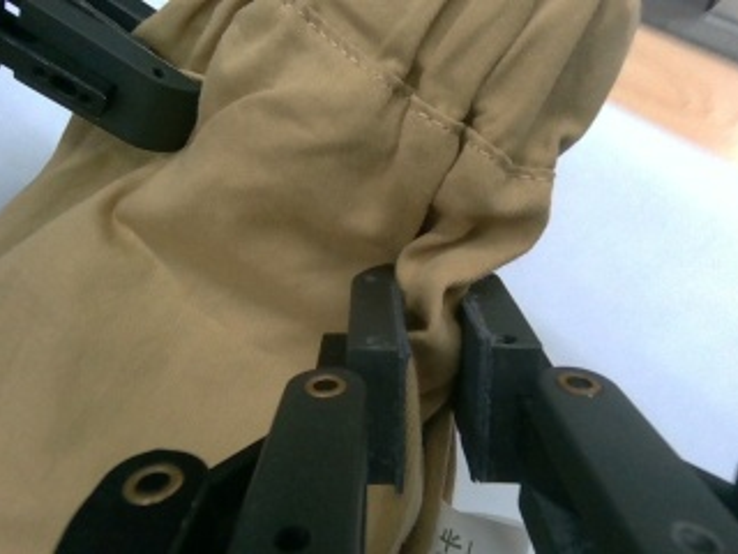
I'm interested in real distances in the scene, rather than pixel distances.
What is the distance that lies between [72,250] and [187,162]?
43mm

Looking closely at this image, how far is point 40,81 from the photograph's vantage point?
0.115 m

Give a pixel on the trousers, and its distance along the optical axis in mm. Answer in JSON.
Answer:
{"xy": [268, 231], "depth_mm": 105}

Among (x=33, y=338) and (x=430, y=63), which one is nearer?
(x=430, y=63)

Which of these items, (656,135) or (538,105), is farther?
(656,135)

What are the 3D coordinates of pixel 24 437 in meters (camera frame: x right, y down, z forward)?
(-0.080, 0.037, 0.116)

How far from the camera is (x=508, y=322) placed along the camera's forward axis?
0.086m

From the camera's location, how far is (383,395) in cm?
7.7

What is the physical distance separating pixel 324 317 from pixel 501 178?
0.046 m

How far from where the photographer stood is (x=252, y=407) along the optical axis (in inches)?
4.27

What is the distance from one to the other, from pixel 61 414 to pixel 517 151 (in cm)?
11.6

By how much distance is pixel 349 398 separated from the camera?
0.068 metres

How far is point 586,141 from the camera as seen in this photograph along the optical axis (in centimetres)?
22.9

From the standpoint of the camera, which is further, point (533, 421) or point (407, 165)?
point (407, 165)

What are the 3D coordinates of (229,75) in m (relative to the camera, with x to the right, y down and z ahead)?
(-0.028, -0.041, 0.101)

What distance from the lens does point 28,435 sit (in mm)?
116

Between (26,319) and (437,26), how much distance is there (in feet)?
0.392

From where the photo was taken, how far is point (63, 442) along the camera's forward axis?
0.113 m
